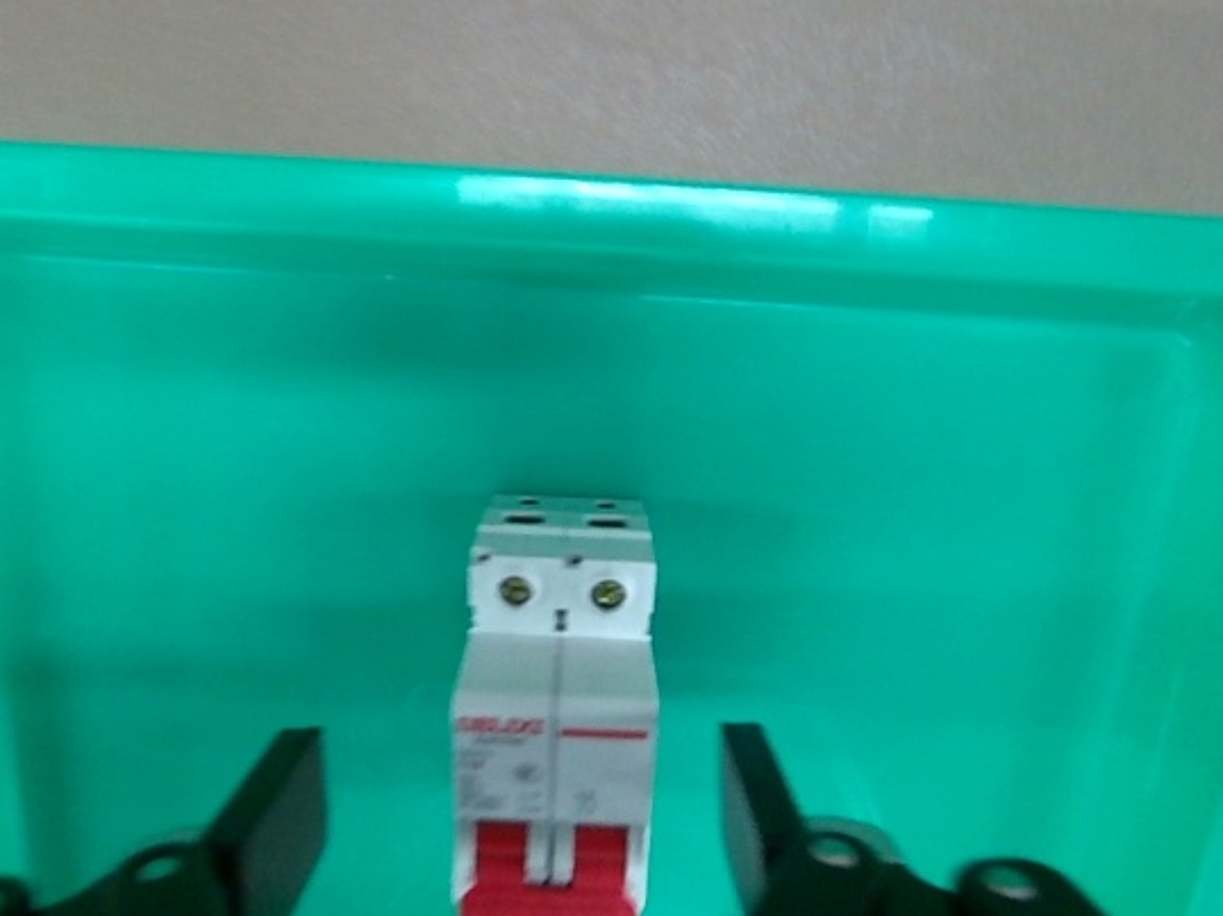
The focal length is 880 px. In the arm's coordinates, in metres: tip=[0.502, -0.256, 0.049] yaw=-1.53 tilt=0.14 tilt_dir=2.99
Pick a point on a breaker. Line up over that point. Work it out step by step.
Breaker: pixel (553, 717)
Spot straight below the gripper: (520, 757)
Gap right in the picture: about 0.007 m
Gap up in the picture: about 0.014 m
Picture right, in the arm's axes = (cos(yaw), sin(yaw)) = (cos(-1.53), sin(-1.53)) = (0.041, -0.999)
Picture up, in the arm's axes = (-sin(yaw), cos(yaw)) = (0.999, 0.041)
Move = gap right * picture right + gap up * picture up = 0.007 * (0.041, -0.999) + 0.014 * (0.999, 0.041) = (0.014, -0.006) m
New position = tip + move = (0.502, -0.256) + (0.014, -0.006) = (0.516, -0.262) m
Distance to move = sqrt(0.014^2 + (-0.006)^2) = 0.015 m
Already lined up (within 0.02 m)? 0.015 < 0.02, so yes
